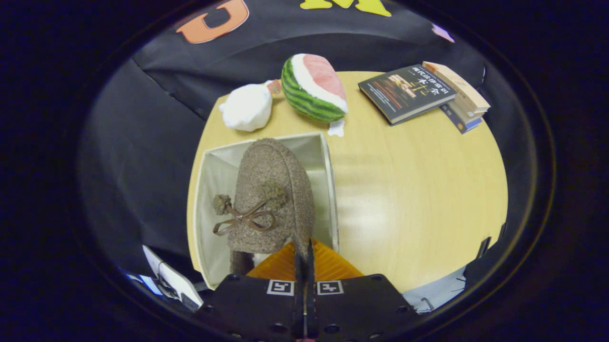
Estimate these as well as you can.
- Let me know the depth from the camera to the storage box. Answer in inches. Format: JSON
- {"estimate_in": 8.9}
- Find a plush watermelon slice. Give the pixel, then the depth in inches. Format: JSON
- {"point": [314, 88], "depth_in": 10.8}
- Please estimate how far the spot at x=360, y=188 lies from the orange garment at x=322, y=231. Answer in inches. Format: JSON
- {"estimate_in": null}
